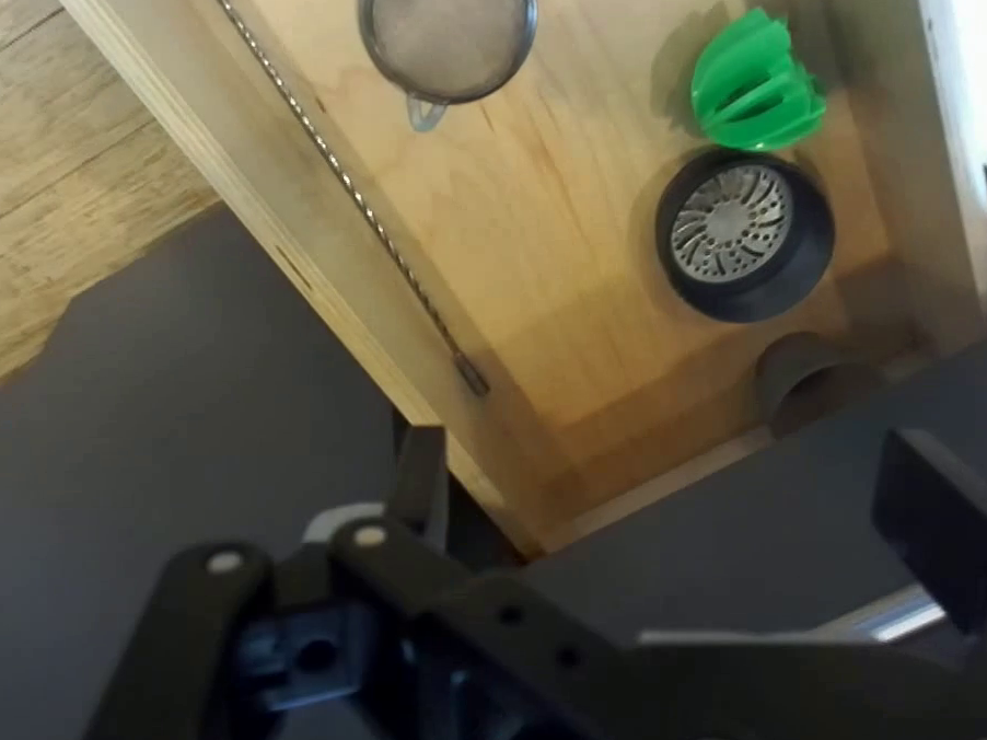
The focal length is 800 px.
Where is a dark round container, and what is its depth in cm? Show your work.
Location: (805, 257)
Edge pixels: (656, 227), (833, 248)
Size in pixels = sqrt((833 - 656)**2 + (248 - 227)**2) = 178 px
Physical size ~ 9.5 cm
Depth = focal length * physical size / size in pixels = 800 * 9.5 / 178 = 42.7 cm
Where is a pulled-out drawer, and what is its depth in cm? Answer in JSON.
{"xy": [546, 251], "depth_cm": 42.5}
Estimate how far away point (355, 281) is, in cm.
34.7
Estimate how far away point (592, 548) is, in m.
0.38
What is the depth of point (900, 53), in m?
0.33
